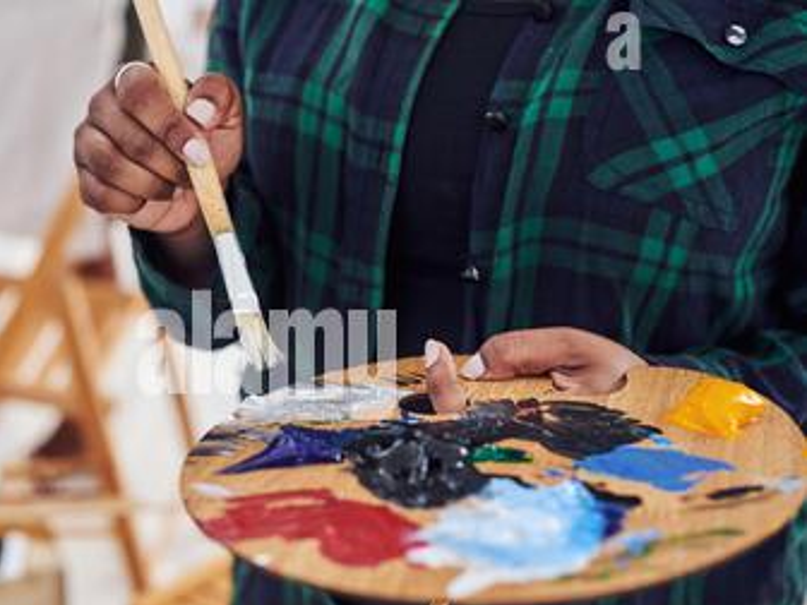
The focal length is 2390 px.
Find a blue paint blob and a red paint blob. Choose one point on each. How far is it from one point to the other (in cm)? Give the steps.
Blue paint blob: pixel (519, 534), depth ≈ 130.3 cm
Red paint blob: pixel (318, 524), depth ≈ 131.0 cm
Offset across the image ≈ 11.0 cm
Depth offset = 131.0 - 130.3 = 0.7 cm
Distance = √(offset across the image² + depth offset²) = √(11.0² + 0.7²) = 11.0 cm
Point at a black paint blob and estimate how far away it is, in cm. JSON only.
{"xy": [481, 426], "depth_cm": 143.1}
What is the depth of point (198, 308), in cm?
181.6
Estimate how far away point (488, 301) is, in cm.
176.1
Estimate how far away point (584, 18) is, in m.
1.70
